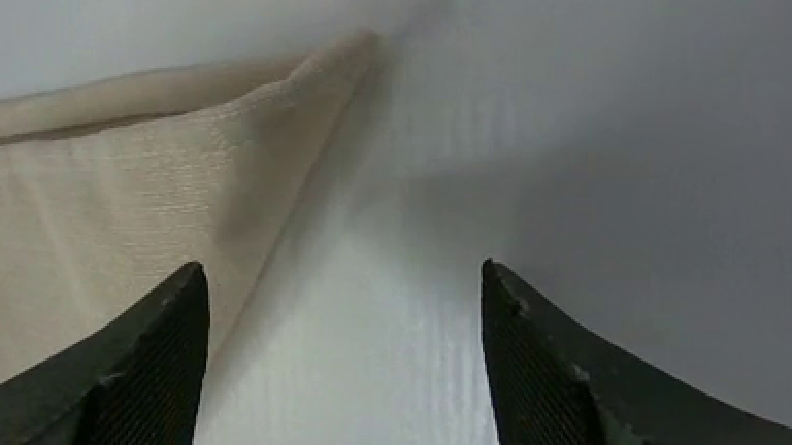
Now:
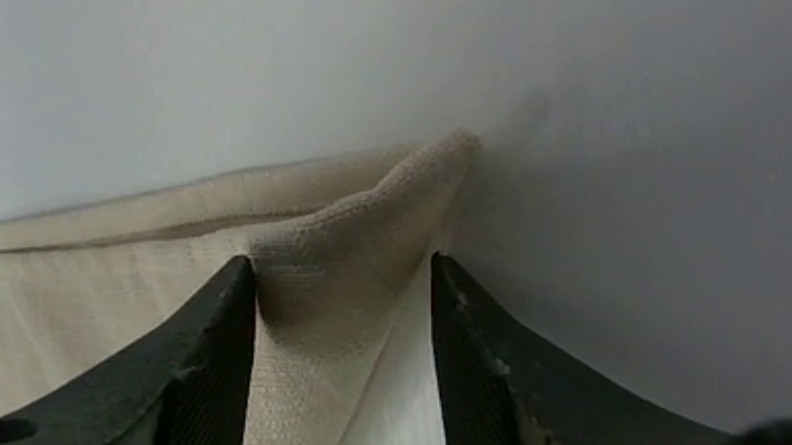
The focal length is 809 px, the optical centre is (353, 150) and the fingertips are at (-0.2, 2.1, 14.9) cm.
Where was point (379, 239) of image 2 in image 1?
[289, 124]
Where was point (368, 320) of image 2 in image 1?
[273, 206]
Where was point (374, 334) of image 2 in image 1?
[273, 215]
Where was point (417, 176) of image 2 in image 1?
[325, 70]
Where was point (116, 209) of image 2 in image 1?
[2, 110]
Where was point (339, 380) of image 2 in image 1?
[242, 265]
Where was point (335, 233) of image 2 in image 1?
[239, 125]
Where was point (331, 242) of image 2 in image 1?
[235, 133]
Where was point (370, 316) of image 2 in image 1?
[275, 202]
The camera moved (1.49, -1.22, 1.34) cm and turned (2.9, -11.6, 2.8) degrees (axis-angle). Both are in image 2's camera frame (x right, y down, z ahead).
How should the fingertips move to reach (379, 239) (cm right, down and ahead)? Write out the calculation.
Same point in image 1: (289, 124)
Lens distortion: small
Without the rotation = (289, 124) rotated by (-2.9, 11.6, -2.8) degrees = (453, 164)
Parallax in y = 164 - 239 = -75 px
Pixels from centre = 164 - 150 = 14 px
Depth = (focal length × move down - pixels from centre × move ahead) / parallax = (809 × (-1.22) - 14 × 1.34) / (-75) = (-986.98 - 18.76) / (-75) = -1005.74 / (-75) = 13.4 cm
Right of the camera = (x - centre x) × depth / focal length = (379 - 353) × 13.4 / 809 = 0.4 cm
Down from the camera = (y - centre y) × depth / focal length = (239 - 150) × 13.4 / 809 = 1.5 cm
Offset = (right, down, depth) - fingertips = (0.4, 1.5, 13.4) - (-0.2, 2.1, 14.9) = (0.6, -0.6, -1.5) cm
If I closed now, would that point be between the fingertips? maybe
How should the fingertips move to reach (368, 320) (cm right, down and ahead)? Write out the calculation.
Same point in image 1: (273, 206)
Lens distortion: small
Without the rotation = (273, 206) rotated by (-2.9, 11.6, -2.8) degrees = (441, 247)
Parallax in x = 441 - 368 = 73 px
Pixels from centre = 441 - 353 = 88 px
Depth = (focal length × move right - pixels from centre × move ahead) / parallax = (809 × 1.49 - 88 × 1.34) / 73 = (1205.41 - 117.92) / 73 = 1087.49 / 73 = 14.9 cm
Right of the camera = (x - centre x) × depth / focal length = (368 - 353) × 14.9 / 809 = 0.3 cm
Down from the camera = (y - centre y) × depth / focal length = (320 - 150) × 14.9 / 809 = 3.1 cm
Offset = (right, down, depth) - fingertips = (0.3, 3.1, 14.9) - (-0.2, 2.1, 14.9) = (0.5, 1.0, 0.0) cm
If I closed now, would that point be between the fingertips? yes
